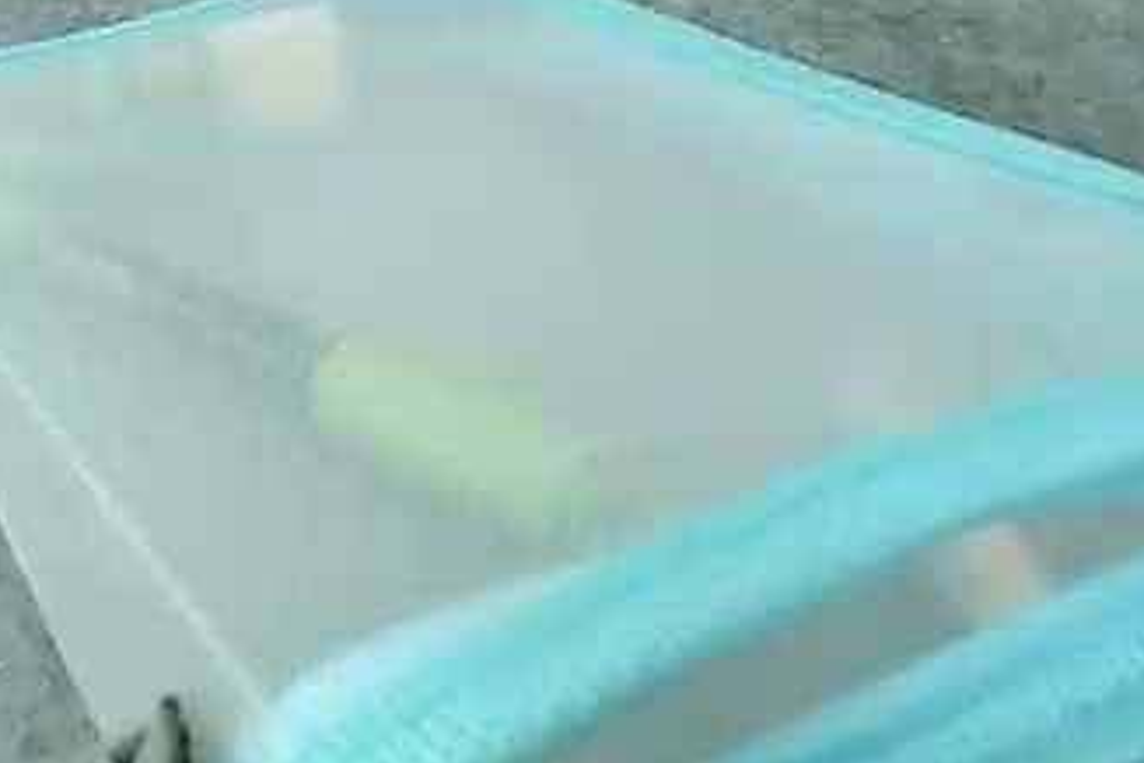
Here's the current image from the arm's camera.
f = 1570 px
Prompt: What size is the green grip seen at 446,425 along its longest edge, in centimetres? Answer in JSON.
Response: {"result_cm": 3.9}

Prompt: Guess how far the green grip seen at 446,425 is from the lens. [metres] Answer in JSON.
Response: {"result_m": 0.197}

